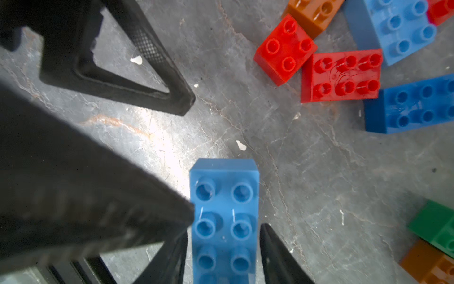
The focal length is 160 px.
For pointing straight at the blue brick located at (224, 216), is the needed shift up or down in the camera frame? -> up
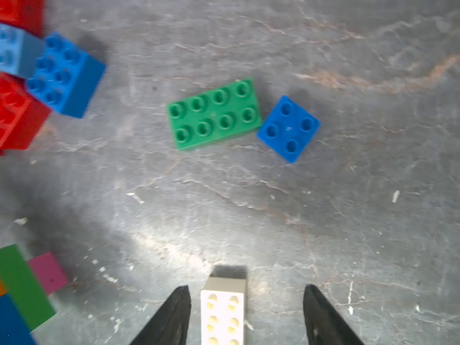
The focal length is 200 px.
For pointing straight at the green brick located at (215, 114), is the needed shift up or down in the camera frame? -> up
